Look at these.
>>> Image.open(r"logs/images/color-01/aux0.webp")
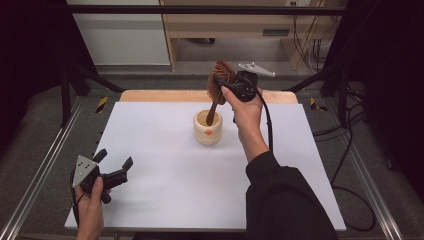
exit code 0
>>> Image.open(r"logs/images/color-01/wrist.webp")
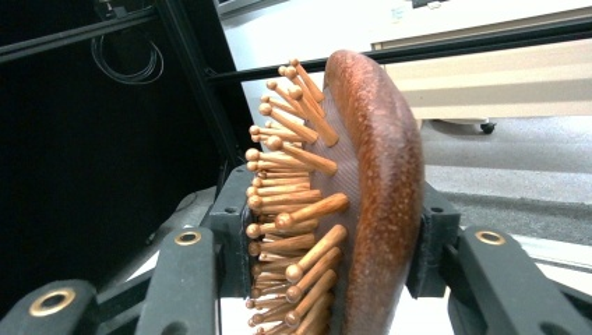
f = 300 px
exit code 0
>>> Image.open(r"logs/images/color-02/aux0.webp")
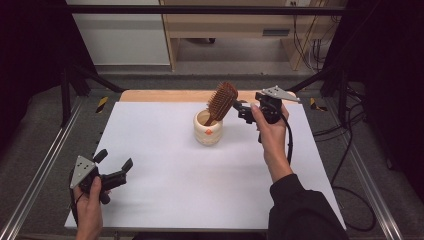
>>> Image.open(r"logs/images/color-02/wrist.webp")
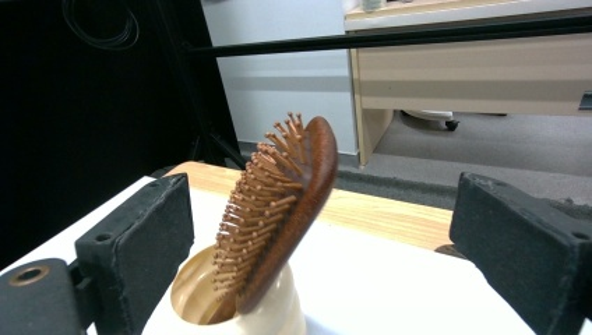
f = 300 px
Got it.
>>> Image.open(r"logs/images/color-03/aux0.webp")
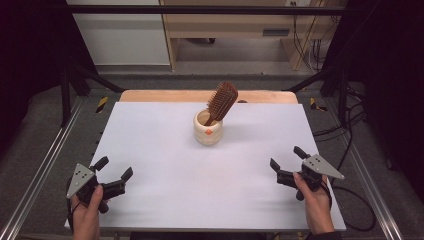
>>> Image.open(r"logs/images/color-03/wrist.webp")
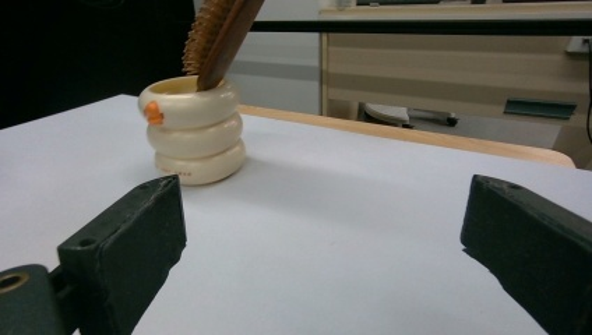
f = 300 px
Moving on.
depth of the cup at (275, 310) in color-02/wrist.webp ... 207 mm.
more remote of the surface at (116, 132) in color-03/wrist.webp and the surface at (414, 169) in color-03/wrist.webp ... The surface at (116, 132) in color-03/wrist.webp.
